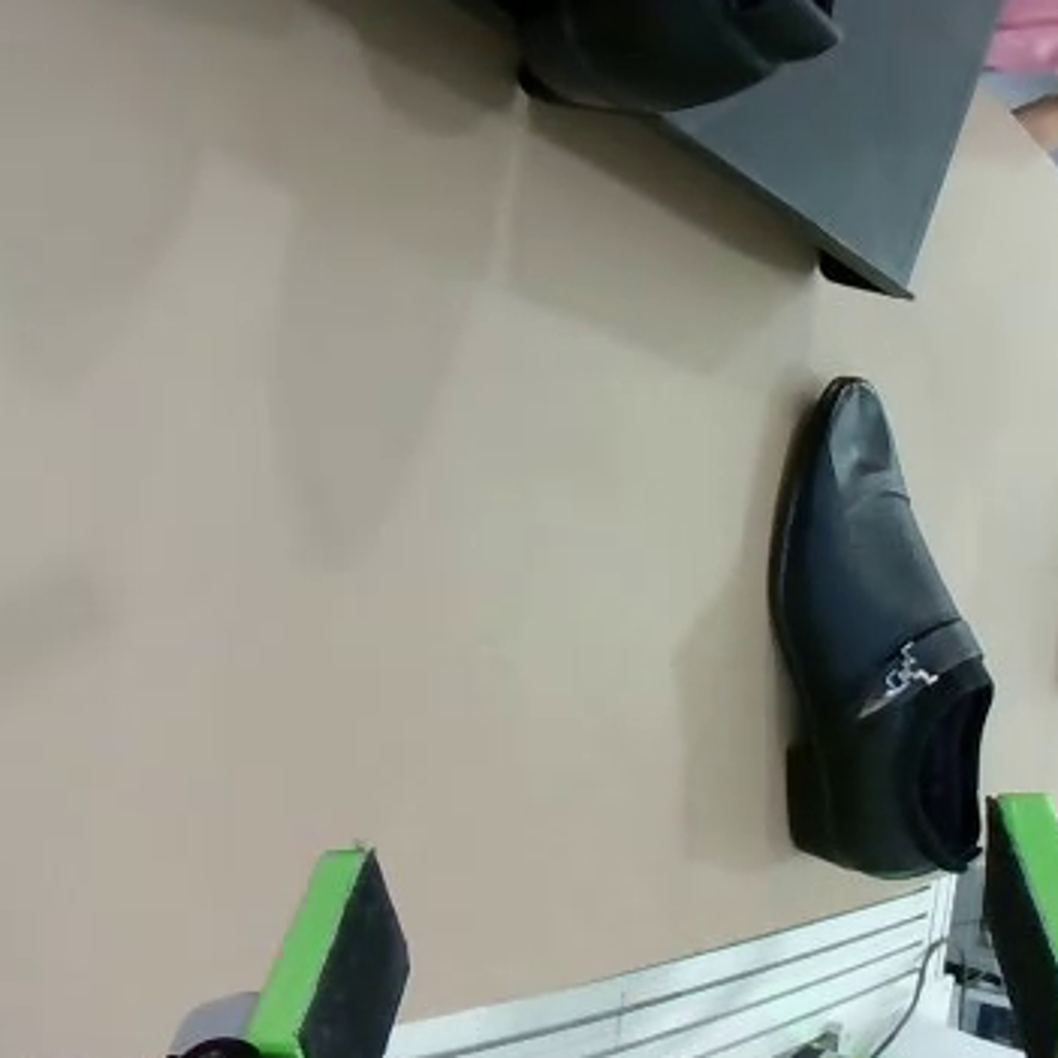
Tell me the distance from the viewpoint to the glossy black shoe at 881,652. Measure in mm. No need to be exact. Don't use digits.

Five hundred forty-six millimetres.

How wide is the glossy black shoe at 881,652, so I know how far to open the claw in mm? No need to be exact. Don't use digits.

Ninety-eight millimetres.

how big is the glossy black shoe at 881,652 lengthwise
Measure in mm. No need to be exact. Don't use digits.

Two hundred sixty-seven millimetres.

